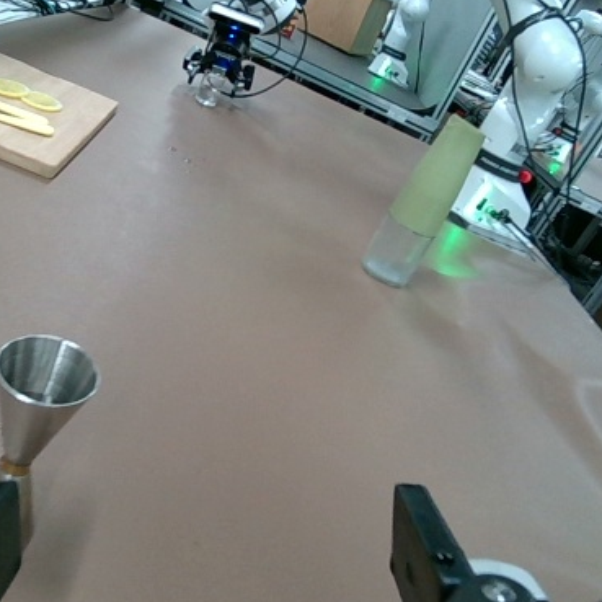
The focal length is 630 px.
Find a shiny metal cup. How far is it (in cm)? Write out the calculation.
Location: (44, 372)
Endpoints: (1, 422), (73, 343)
Span in pixels = √((73 - 1)² + (422 - 343)²) = 107 px
True span ≈ 4.9 cm
Distance from the camera = focal length · true span / span in pixels = 630 · 4.9 / 107 = 28.9 cm
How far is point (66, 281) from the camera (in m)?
0.565
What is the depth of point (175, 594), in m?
0.351
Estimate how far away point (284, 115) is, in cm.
150.6
